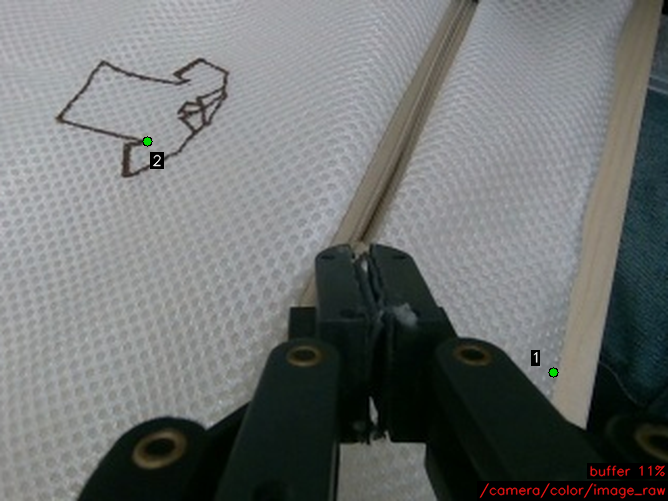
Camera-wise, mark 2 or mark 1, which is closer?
Mark 1.
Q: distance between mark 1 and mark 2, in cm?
Approximately 16.8 centimetres.
